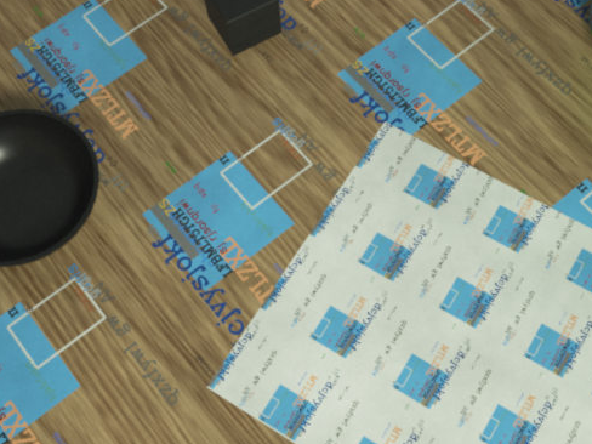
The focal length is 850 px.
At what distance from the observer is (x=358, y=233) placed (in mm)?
537

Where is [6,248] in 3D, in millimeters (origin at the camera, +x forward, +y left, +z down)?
(534, 182, 16)

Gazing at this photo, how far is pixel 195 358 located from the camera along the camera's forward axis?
1.671 ft

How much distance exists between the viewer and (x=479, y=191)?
0.546 meters

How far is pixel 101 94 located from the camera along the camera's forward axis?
0.585m

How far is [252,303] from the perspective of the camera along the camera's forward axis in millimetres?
521

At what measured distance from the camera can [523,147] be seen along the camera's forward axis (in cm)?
55.7

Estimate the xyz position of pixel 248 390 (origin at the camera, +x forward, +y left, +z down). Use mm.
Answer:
(500, 28, 99)

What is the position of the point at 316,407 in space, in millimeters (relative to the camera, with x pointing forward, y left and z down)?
(495, -12, 108)

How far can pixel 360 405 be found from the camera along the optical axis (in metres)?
0.494

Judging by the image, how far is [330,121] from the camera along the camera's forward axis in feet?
1.870

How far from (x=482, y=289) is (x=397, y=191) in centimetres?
8.3

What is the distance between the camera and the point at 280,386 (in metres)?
0.501
